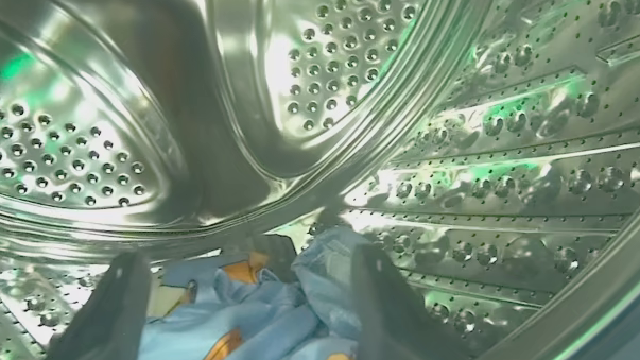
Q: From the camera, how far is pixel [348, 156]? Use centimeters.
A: 44
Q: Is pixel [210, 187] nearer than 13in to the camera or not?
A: no
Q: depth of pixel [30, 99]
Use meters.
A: 0.36
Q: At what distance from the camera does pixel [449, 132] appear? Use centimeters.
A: 39
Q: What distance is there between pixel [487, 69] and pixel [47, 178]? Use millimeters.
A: 341
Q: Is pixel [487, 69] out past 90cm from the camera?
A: no
